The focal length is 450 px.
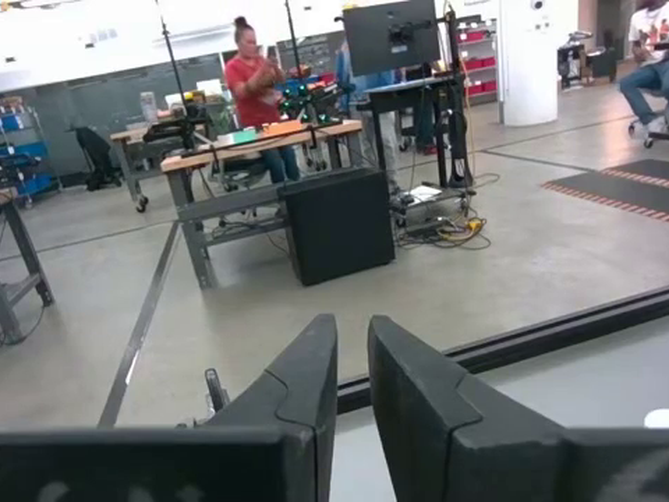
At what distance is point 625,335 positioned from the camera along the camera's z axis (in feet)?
1.156

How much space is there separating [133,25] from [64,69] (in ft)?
2.340

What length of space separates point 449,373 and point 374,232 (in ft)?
7.109

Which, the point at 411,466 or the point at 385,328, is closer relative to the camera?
the point at 411,466

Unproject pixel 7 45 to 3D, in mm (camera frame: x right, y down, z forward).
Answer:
(-2739, -1723, 3617)

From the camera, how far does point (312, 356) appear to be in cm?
8.1

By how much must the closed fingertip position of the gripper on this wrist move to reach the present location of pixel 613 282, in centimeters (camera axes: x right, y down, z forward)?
(104.0, 9.8, 162.2)

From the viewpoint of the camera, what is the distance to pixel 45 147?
397.6cm

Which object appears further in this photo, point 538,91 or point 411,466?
point 538,91

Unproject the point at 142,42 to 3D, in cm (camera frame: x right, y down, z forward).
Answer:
(-163.1, -177.0, 374.3)

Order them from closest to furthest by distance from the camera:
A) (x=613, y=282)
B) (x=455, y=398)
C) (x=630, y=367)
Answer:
1. (x=455, y=398)
2. (x=630, y=367)
3. (x=613, y=282)

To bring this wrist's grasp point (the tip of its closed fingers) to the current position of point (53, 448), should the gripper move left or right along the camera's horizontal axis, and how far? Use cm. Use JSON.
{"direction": "left", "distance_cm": 2.7}

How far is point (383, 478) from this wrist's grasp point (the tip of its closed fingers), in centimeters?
21.9

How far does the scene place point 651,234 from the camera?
6.559ft

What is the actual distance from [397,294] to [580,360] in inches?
63.60

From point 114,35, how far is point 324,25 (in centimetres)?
180.3

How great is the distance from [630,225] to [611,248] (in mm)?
281

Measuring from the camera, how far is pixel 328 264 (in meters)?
2.185

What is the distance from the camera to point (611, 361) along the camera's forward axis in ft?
1.085

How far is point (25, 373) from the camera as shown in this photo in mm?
1932

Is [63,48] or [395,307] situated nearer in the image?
[395,307]

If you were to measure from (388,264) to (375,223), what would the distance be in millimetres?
212

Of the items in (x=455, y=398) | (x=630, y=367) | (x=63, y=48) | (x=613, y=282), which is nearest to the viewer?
(x=455, y=398)

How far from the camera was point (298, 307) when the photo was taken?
196.2cm

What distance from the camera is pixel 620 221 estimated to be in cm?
218.4

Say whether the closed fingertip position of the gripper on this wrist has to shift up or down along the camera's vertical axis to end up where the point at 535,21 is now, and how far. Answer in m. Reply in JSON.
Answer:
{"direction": "up", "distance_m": 1.932}

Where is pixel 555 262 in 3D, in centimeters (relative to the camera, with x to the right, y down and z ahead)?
(92.5, 5.0, 193.6)
